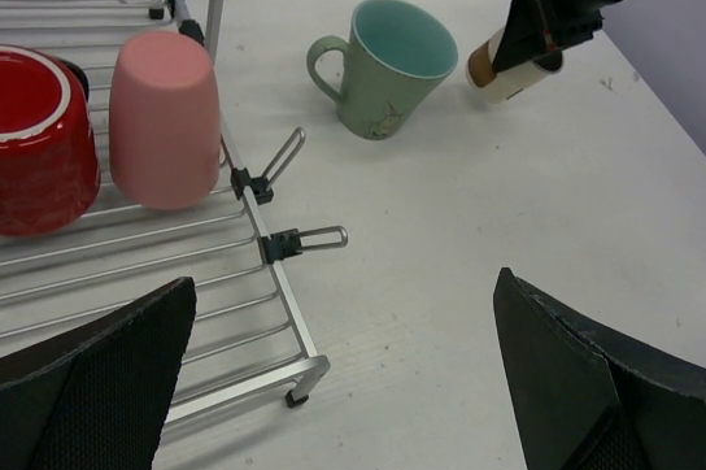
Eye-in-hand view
If crop_x is updated from the pink cup's center x to the pale green mug @ (399, 53)'s center x, does the crop move toward the left or right?
right
After a quarter turn to the left, which edge would the red mug @ (24, 172) be closer to, the bottom or top?
bottom
Tap the pale green mug @ (399, 53) on its left side, camera view. Does the pale green mug @ (399, 53) end up closer or farther, relative to the pink cup?
farther
Plotting raw top-origin pixel (x, y) centers on a standard y-up chart, which point sits nearer the chart's bottom, the pale green mug @ (399, 53) or the red mug @ (24, 172)?
the pale green mug
A graduated filter darkens the photo progressively toward its bottom edge. Which of the pale green mug @ (399, 53) or the red mug @ (24, 172) gets darkened more?
the red mug
Once the photo is flipped left to right, which side of the frame holds the red mug @ (24, 172), right or left?
right
